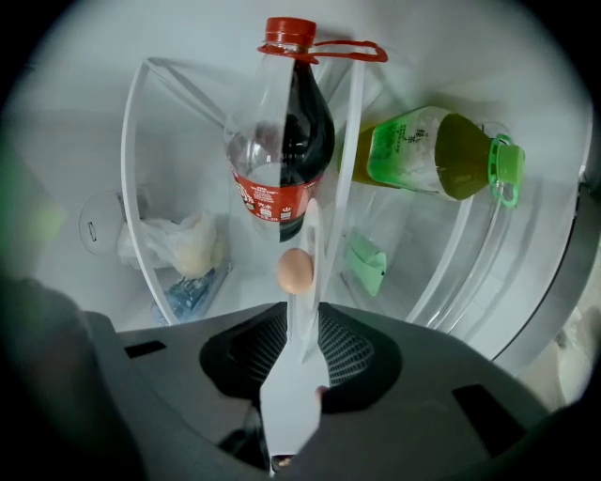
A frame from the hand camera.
Query: If I'm looking through this camera, how far away is the spot at pixel (416, 186)? Use metres.
Result: 0.119
Query: If I'm looking through this camera, how far away is the spot at pixel (194, 310)? Use metres.
Result: 0.219
Query: If I'm looking through this camera, how far away is the spot at pixel (407, 271)? Use metres.
Result: 0.360
Query: If I'm looking through this camera, how far away is the spot at pixel (276, 166)? Use metres.
Result: 0.100
Query: If I'm looking through this camera, how far away is the spot at pixel (232, 204)? Use metres.
Result: 0.364
Query: If I'm looking through this camera, how far away is the spot at pixel (275, 310)? Use metres.
Result: 0.094
Query: How long would a straight line from the spot at pixel (416, 186) to the spot at pixel (194, 310) be? Use metres.
Result: 0.392
